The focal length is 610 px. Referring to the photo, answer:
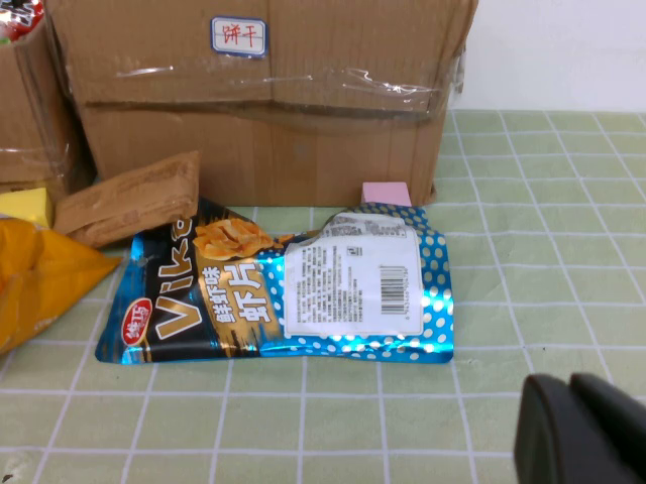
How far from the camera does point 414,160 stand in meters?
0.569

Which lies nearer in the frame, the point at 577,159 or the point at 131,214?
the point at 131,214

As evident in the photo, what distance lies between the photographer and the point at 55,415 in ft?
1.280

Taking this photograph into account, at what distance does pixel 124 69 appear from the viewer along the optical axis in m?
0.475

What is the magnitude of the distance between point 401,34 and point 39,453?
379mm

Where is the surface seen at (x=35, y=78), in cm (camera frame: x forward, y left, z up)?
(46.5, 21.5, 13.4)

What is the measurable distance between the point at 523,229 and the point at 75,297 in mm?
400

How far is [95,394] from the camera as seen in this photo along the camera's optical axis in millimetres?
405

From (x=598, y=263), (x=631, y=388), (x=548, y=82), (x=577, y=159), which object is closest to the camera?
(x=631, y=388)

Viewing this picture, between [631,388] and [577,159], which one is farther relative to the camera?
[577,159]

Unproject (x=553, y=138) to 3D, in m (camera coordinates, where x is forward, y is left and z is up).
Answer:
(0.719, -0.271, 0.136)

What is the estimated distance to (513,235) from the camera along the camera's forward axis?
1.891 ft

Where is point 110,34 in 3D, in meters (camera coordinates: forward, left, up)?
(0.455, 0.155, 0.163)

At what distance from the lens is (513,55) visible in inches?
28.95

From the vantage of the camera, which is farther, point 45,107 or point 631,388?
point 45,107

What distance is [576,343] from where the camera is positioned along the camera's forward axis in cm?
46.9

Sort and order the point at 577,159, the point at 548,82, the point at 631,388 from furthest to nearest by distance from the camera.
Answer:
the point at 548,82 → the point at 577,159 → the point at 631,388

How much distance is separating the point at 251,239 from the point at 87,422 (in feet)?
0.559

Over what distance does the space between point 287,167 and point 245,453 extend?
0.907 feet

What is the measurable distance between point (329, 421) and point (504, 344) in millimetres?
154

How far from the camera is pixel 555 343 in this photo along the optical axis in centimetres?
46.8

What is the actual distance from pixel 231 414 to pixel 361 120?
0.272 m

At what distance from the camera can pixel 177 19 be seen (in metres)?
0.449
